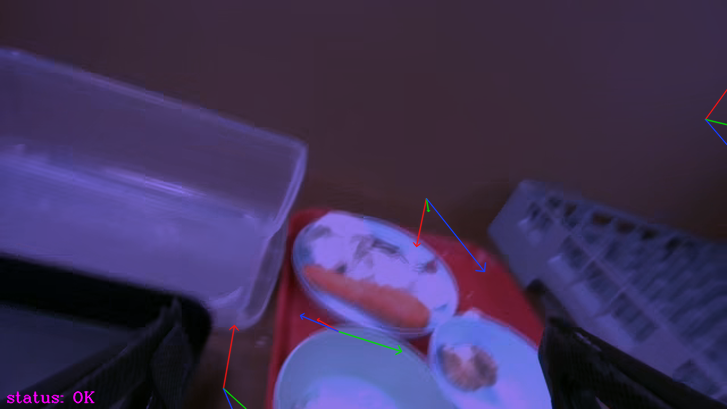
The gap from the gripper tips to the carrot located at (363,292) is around 26.1 cm.
